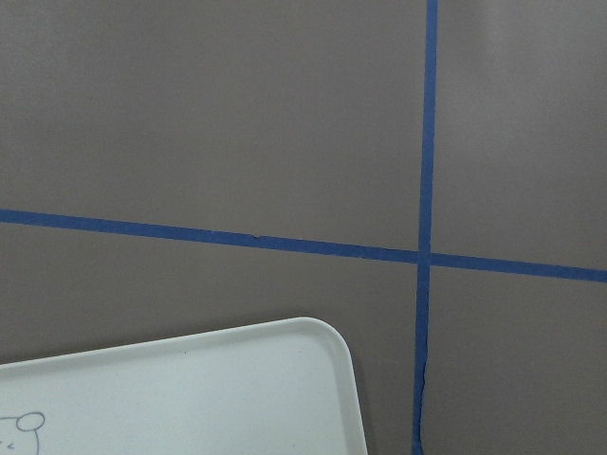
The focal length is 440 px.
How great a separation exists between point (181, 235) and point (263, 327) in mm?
94

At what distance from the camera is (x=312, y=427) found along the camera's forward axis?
1.032 ft

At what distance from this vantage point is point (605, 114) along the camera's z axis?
0.386 meters

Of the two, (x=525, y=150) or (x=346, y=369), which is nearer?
(x=346, y=369)

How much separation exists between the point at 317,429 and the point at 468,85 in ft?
1.006

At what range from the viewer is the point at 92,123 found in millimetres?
352

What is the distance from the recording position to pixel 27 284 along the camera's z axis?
1.061ft

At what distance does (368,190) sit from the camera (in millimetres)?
356

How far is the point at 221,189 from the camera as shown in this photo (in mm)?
348

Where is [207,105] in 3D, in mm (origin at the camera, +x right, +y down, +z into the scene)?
(-79, -102, 362)

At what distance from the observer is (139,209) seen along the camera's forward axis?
34.1 centimetres

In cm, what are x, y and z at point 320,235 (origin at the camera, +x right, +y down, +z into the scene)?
(1.3, 0.4, 34.6)

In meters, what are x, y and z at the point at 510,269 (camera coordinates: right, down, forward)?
(0.164, 0.032, 0.350)

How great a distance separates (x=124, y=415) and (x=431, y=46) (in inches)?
15.13

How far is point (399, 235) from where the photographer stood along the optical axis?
0.350 meters

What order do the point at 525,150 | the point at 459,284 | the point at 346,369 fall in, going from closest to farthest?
the point at 346,369 < the point at 459,284 < the point at 525,150

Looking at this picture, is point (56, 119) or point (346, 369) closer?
point (346, 369)

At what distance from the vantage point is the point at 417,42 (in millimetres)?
388

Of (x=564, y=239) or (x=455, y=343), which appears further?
(x=564, y=239)

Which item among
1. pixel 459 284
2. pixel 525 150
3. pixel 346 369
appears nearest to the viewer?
pixel 346 369

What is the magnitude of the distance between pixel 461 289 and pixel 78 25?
383 millimetres

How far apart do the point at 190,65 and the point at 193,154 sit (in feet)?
0.260

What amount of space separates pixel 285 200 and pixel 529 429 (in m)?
0.251
